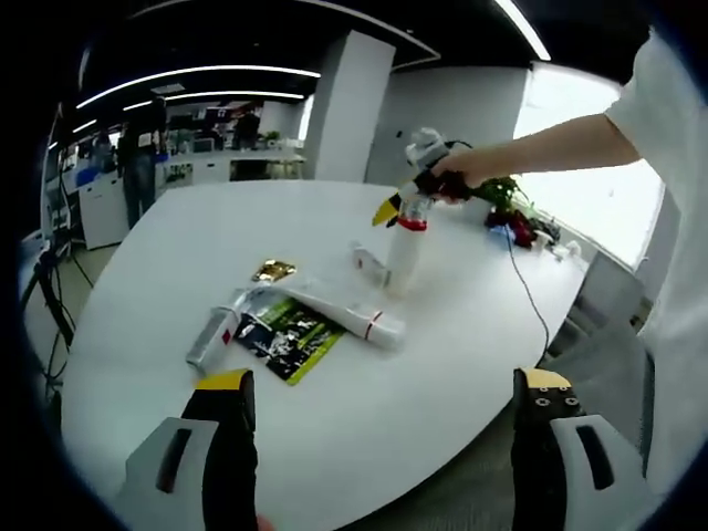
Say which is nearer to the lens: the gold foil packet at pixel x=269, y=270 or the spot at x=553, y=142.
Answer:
The spot at x=553, y=142.
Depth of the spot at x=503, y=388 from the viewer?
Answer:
247 mm.
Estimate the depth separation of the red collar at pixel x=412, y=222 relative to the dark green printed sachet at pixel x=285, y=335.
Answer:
64 mm.
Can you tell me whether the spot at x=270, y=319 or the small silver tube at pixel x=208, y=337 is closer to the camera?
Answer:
The small silver tube at pixel x=208, y=337.
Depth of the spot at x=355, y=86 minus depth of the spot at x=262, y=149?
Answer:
-621 mm.
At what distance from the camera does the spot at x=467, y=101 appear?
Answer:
2063 mm.
